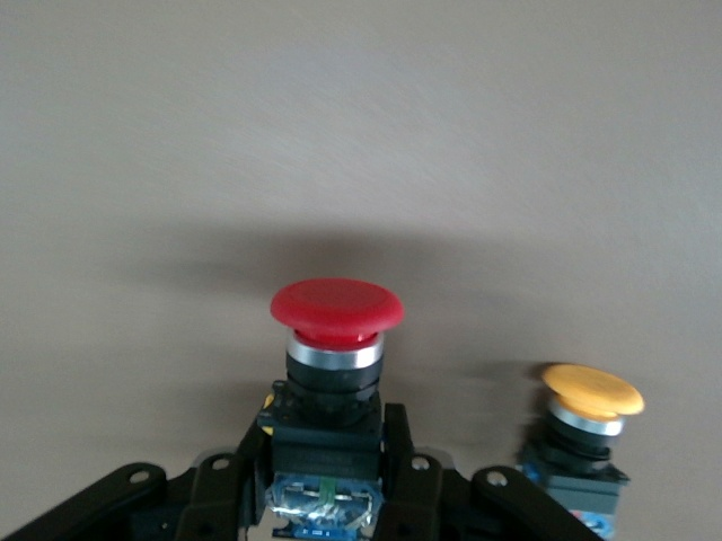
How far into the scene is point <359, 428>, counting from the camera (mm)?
roughly 131 mm
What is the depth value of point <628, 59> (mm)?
roughly 187 mm
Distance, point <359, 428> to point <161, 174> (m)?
roughly 0.137 m
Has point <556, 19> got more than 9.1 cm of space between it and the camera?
yes
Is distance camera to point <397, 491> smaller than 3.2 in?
no
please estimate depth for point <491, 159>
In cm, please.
roughly 19.2 cm
